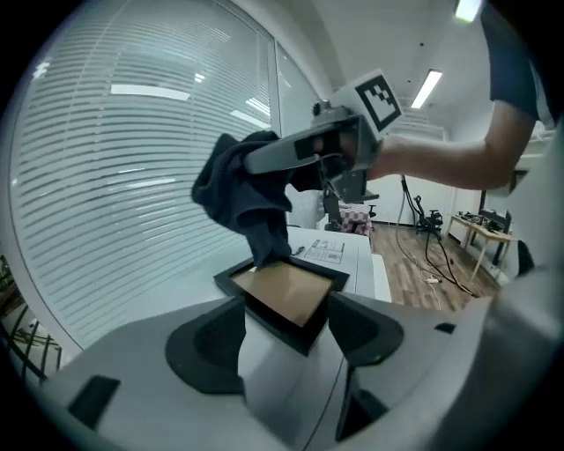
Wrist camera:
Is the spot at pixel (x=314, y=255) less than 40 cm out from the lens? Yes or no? Yes
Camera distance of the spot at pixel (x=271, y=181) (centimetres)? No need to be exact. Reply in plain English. The spot at pixel (x=271, y=181) appears at a camera distance of 15 cm.
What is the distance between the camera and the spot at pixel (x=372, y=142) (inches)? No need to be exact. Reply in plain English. The distance from the camera to the spot at pixel (x=372, y=142) is 4 in.
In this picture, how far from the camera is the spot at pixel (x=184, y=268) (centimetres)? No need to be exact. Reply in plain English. The distance between the lens and the spot at pixel (x=184, y=268) is 36 cm.
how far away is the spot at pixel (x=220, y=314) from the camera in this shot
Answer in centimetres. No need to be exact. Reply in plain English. The camera is separated from the spot at pixel (x=220, y=314) by 7 cm.
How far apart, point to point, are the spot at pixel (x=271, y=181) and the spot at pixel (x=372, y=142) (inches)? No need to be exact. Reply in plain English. Measured point to point, the spot at pixel (x=271, y=181) and the spot at pixel (x=372, y=142) are 5 in apart.
